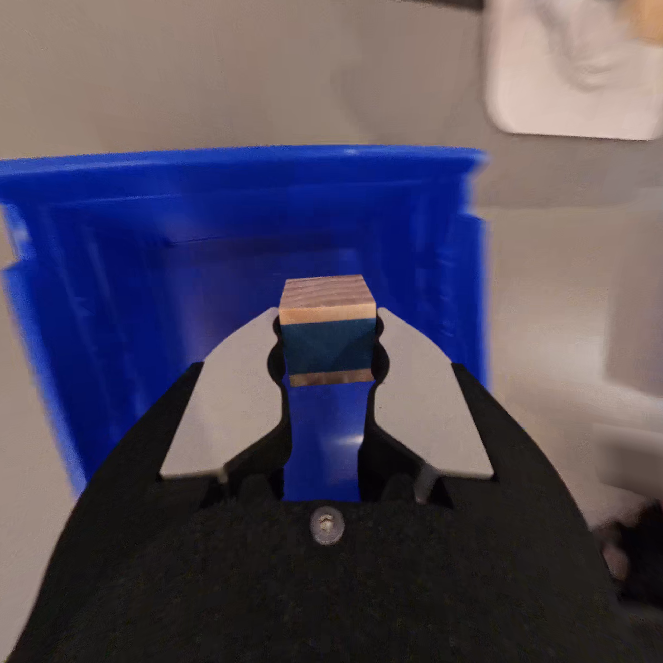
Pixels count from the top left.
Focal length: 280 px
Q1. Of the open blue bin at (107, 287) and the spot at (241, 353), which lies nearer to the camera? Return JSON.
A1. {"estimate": "spot at (241, 353)"}

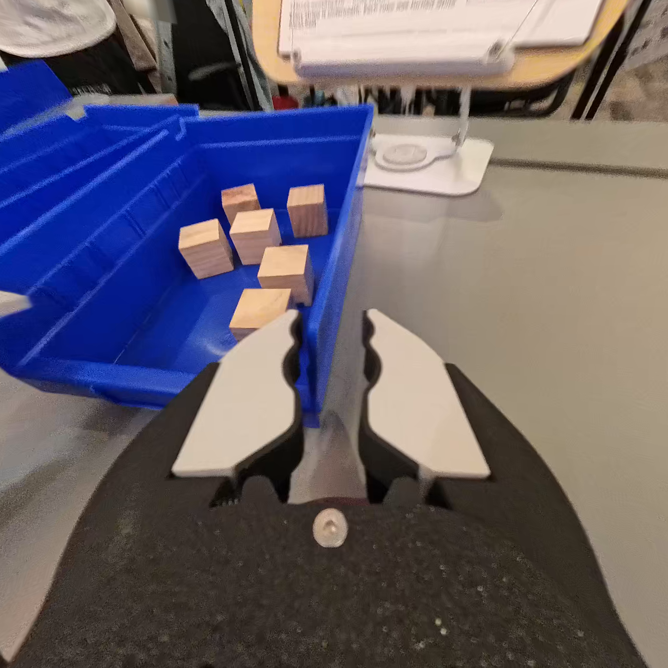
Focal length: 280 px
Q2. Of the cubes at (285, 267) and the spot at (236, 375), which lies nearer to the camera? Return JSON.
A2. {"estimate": "spot at (236, 375)"}

